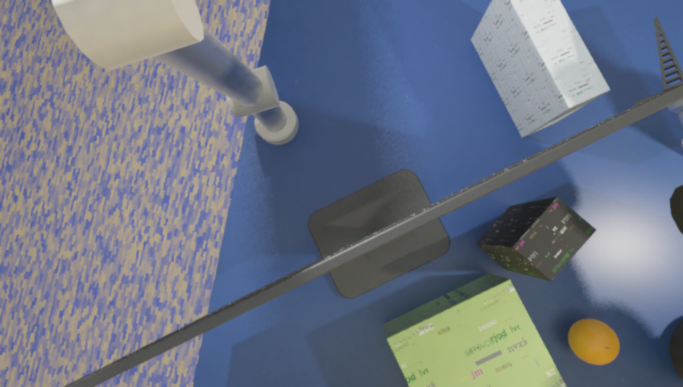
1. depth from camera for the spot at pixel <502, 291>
56.2 centimeters
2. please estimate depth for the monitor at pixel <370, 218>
67.1 centimeters
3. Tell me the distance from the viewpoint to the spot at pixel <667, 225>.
64.6 centimeters
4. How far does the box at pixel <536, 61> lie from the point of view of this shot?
54.4 centimeters
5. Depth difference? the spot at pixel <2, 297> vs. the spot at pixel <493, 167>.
80.9 centimeters
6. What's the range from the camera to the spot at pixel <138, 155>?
151.2 centimeters
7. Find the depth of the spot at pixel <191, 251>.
145.4 centimeters
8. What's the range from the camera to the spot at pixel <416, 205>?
66.8 centimeters
